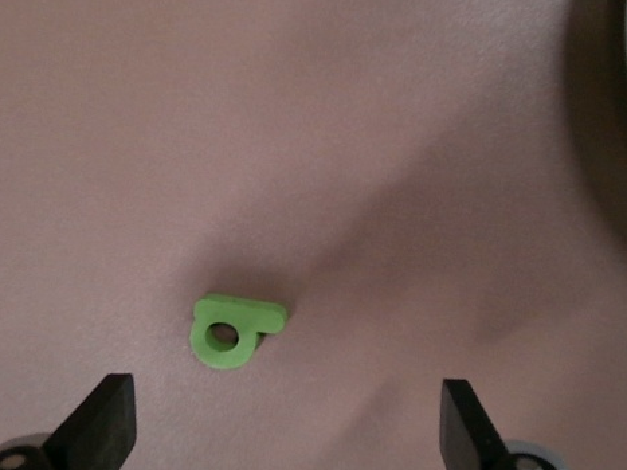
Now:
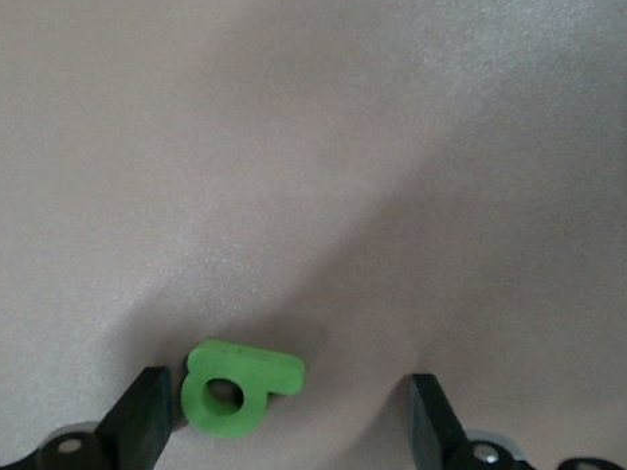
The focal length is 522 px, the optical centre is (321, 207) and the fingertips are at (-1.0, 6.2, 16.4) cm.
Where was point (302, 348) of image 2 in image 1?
[285, 298]
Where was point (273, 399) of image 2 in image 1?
[262, 336]
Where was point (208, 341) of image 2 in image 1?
[209, 294]
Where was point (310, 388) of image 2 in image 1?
[293, 329]
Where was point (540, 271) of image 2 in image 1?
[493, 241]
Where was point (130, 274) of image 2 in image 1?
[148, 244]
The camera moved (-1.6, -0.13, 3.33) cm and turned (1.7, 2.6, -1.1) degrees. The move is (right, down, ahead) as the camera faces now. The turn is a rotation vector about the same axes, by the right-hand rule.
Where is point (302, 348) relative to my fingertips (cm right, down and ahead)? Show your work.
Match in image 1: (285, 298)
Lens distortion: small
Corrected for the turn = (285, 298) rotated by (-1.7, -2.6, 1.1) degrees = (259, 314)
Shift in x = 259 - 302 = -43 px
Pixels from centre = 259 - 321 = -62 px
Depth = (focal length * move right - pixels from centre * move ahead) / shift = (522 * (-1.6) - (-62) * 3.33) / (-43) = (-835.2 - (-206.46)) / (-43) = -628.74 / (-43) = 14.6 cm
Right of the camera = (x - centre x) * depth / focal length = (302 - 321) * 14.6 / 522 = -0.5 cm
Down from the camera = (y - centre y) * depth / focal length = (348 - 207) * 14.6 / 522 = 3.9 cm
Offset = (right, down, depth) - fingertips = (-0.5, 3.9, 14.6) - (-1.0, 6.2, 16.4) = (0.5, -2.3, -1.8) cm
Would closing now pinch that exact spot? no
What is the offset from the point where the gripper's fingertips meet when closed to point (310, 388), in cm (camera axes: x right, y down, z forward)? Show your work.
Match in image 1: (293, 329)
Lens distortion: small
Corrected for the turn = (293, 329) rotated by (-1.7, -2.6, 1.1) degrees = (266, 345)
Shift in x = 266 - 310 = -44 px
Pixels from centre = 266 - 321 = -55 px
Depth = (focal length * move right - pixels from centre * move ahead) / shift = (522 * (-1.6) - (-55) * 3.33) / (-44) = (-835.2 - (-183.15)) / (-44) = -652.05 / (-44) = 14.8 cm
Right of the camera = (x - centre x) * depth / focal length = (310 - 321) * 14.8 / 522 = -0.3 cm
Down from the camera = (y - centre y) * depth / focal length = (388 - 207) * 14.8 / 522 = 5.1 cm
Offset = (right, down, depth) - fingertips = (-0.3, 5.1, 14.8) - (-1.0, 6.2, 16.4) = (0.7, -1.1, -1.6) cm
Would closing now pinch that exact spot? maybe
